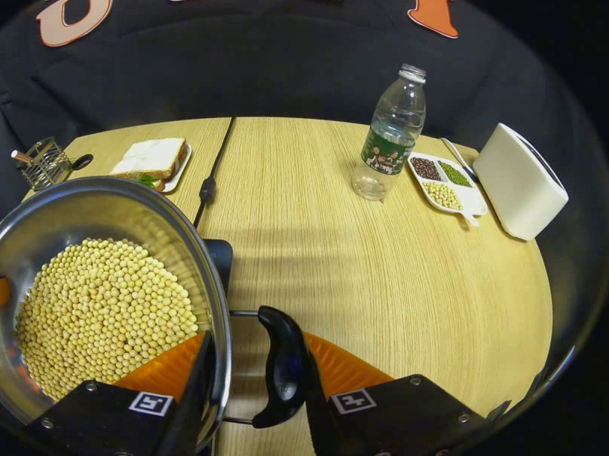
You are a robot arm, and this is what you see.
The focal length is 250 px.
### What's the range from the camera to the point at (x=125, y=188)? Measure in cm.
12.9 centimeters

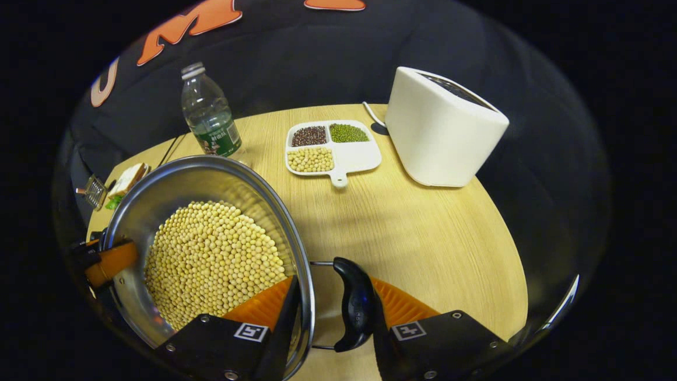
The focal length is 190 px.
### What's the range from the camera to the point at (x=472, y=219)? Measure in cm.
21.4 centimeters

